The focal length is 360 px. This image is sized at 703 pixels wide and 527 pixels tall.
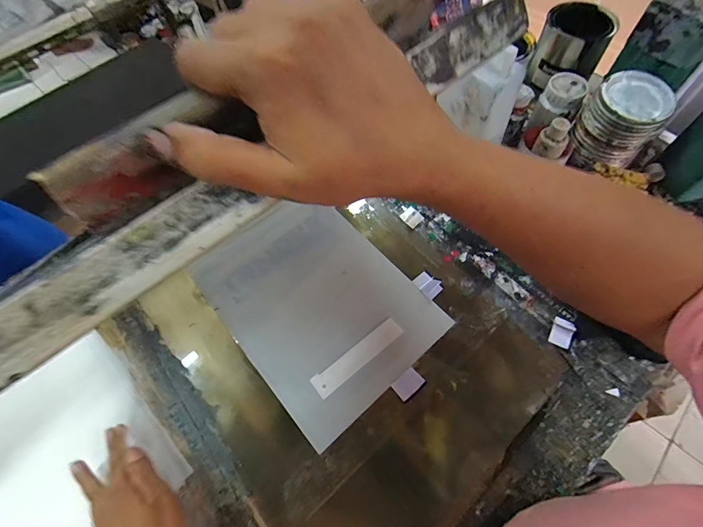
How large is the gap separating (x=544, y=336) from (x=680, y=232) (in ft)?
0.98

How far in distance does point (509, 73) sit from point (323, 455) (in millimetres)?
526

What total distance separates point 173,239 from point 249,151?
0.06 meters

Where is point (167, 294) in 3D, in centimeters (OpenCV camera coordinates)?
(-28.3, 4.6, 56.4)

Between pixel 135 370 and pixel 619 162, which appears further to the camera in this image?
pixel 619 162

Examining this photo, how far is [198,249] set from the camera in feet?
0.61

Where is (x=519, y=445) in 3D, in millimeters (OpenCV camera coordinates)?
(209, 225, 447)

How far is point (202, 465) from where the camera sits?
17.90 inches

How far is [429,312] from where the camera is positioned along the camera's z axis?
53.0cm

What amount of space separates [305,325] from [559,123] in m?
0.49

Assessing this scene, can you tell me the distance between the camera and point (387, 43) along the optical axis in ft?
0.62

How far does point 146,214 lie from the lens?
173mm

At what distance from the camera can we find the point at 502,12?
240 mm

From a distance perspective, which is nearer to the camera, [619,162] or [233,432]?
[233,432]

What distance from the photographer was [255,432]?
46.9 cm

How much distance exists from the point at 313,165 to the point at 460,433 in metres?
0.54

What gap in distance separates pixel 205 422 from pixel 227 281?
7.82 inches

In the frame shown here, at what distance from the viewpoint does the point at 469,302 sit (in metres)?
0.53

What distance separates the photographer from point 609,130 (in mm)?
527

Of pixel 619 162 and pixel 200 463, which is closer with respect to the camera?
pixel 200 463

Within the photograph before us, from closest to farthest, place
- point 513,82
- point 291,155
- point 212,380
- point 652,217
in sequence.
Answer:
point 291,155 < point 652,217 < point 513,82 < point 212,380

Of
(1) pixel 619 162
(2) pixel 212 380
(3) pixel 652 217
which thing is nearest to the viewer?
(3) pixel 652 217

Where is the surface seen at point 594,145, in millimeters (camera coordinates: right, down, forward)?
(386, -188, 563)
